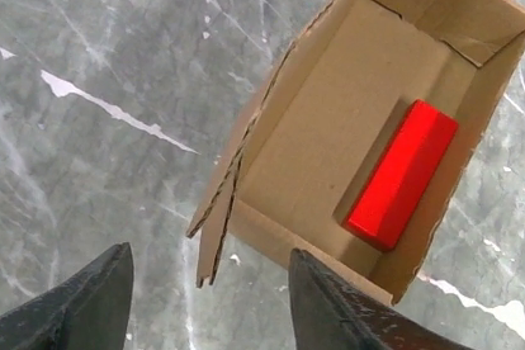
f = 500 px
**Question:** Which horizontal direction should the larger brown cardboard box at (412, 29) be moved so that it is in the centre of the image, not off to one side?
**Answer:** left

**Question:** Can you confirm whether the red block at (382, 213) is narrower than 1.8 cm?
**Answer:** no

**Question:** To bring the red block at (382, 213) over to the larger brown cardboard box at (412, 29), does the robot need to move it down or up in the image?
**Answer:** up

